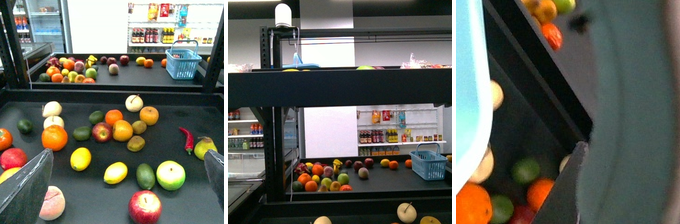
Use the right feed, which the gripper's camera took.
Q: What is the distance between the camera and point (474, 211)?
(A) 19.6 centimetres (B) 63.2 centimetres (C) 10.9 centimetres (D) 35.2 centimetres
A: B
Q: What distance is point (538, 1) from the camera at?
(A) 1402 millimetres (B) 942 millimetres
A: B
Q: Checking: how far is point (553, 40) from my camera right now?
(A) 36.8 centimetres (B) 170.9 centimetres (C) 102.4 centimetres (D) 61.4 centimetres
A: C
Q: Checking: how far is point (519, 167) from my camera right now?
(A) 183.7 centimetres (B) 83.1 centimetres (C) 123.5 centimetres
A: B
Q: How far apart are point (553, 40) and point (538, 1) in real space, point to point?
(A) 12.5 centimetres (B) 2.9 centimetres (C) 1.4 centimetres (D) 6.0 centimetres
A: A
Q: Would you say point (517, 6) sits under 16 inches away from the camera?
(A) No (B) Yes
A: A
